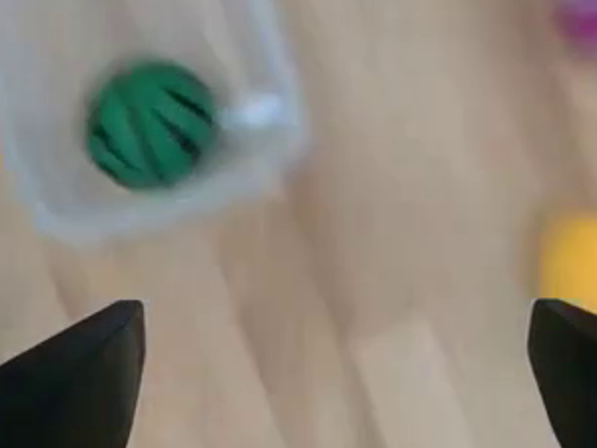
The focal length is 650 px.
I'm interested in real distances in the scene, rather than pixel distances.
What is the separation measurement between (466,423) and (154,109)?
0.214m

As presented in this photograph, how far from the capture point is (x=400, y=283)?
325 mm

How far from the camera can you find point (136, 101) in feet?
0.881

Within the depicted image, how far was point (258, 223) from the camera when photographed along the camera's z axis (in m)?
0.332

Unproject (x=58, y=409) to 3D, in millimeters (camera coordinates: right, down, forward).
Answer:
(-27, 21, 73)

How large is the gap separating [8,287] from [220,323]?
0.121m

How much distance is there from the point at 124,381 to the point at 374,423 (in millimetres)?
259

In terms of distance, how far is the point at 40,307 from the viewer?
0.353m

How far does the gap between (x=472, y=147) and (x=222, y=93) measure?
126 millimetres

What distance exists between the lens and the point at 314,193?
1.071 feet

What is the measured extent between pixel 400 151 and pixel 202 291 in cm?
12.4

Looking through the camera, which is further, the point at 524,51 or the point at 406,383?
the point at 406,383

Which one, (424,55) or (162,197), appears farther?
(424,55)

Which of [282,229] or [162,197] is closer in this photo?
[162,197]

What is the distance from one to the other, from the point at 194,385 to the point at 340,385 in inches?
3.05

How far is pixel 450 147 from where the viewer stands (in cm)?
31.5

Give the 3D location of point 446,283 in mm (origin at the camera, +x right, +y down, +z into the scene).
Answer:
(73, 29, 322)

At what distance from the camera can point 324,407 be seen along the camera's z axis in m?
0.336

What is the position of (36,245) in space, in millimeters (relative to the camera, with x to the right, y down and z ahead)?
(-143, 11, 350)

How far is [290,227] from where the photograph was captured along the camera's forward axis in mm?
330

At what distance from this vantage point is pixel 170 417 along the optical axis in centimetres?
34.9
